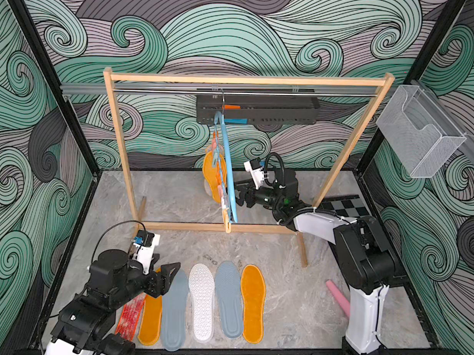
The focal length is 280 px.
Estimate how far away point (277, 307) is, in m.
0.863
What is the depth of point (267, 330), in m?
0.823
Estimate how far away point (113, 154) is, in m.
1.221
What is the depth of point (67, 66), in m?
0.930
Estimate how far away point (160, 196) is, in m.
1.153
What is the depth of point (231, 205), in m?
0.579
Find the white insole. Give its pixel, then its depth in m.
(202, 284), 0.897 m
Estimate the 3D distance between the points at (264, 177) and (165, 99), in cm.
47.9
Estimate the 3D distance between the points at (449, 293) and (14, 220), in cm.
126.0
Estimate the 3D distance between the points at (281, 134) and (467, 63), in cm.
57.4
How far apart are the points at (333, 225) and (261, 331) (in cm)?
41.5
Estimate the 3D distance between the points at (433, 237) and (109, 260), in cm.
94.6
